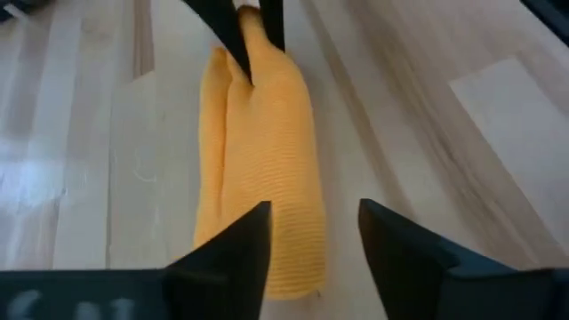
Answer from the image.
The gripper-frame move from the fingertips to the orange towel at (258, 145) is 1.0 inches to the left, 0.6 inches up and 1.6 inches forward.
